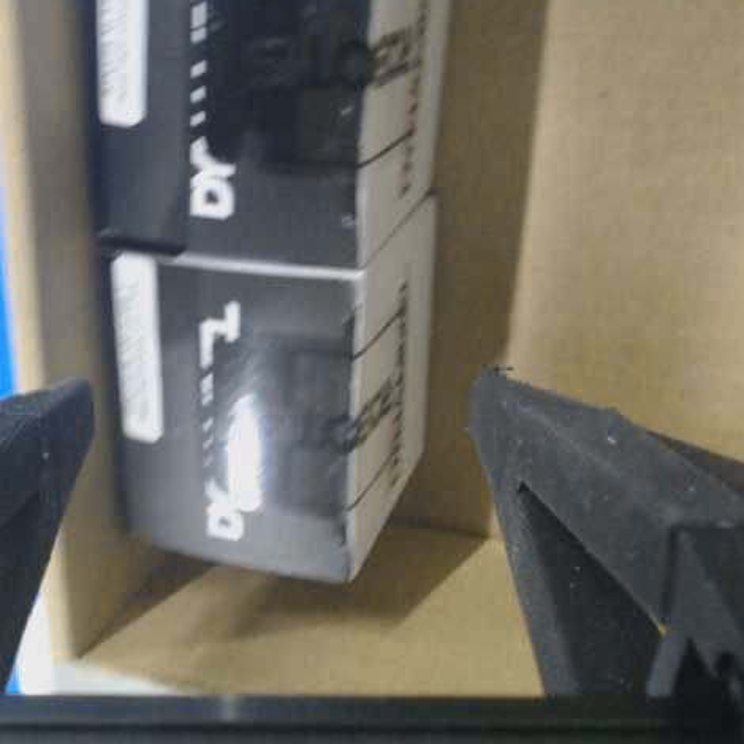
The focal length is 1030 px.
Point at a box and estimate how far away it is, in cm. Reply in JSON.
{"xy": [265, 130], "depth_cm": 16.1}
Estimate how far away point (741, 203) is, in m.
0.179
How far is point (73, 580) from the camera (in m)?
0.193
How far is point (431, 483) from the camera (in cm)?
22.6
